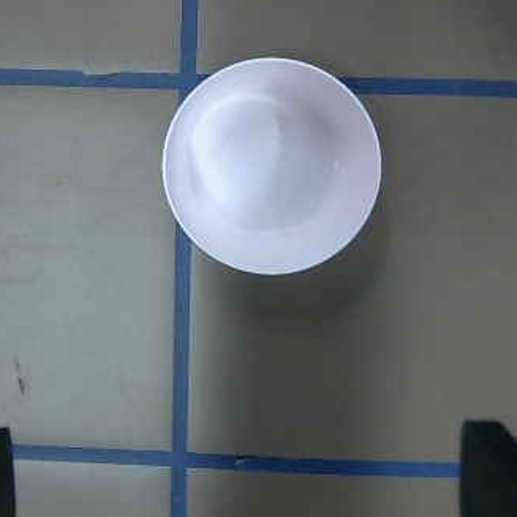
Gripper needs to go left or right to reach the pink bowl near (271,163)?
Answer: right
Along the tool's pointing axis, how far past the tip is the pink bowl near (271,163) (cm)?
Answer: 29.0 centimetres
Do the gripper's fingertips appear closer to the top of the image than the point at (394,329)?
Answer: no
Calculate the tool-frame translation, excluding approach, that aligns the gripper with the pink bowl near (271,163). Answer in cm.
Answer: right by 4.6 centimetres, up by 3.5 centimetres
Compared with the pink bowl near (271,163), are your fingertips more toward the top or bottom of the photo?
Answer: bottom
